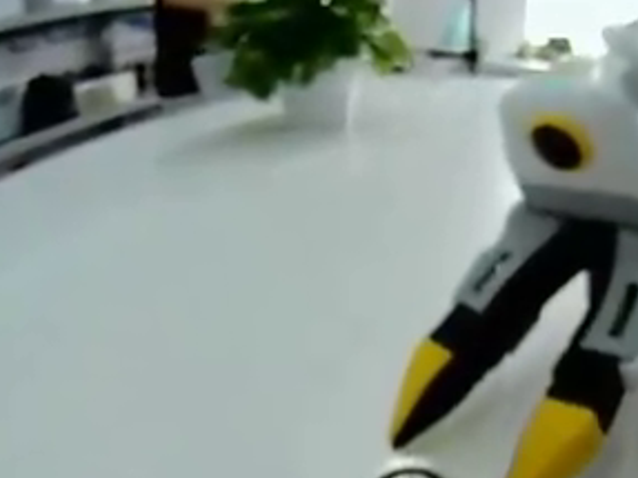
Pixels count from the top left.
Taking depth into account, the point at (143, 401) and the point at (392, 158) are 48 centimetres apart.
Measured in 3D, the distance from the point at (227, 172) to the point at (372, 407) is 47 centimetres.
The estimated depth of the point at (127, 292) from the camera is 35 centimetres.
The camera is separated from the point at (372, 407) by 22 centimetres.
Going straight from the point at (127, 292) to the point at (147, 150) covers 57 centimetres.
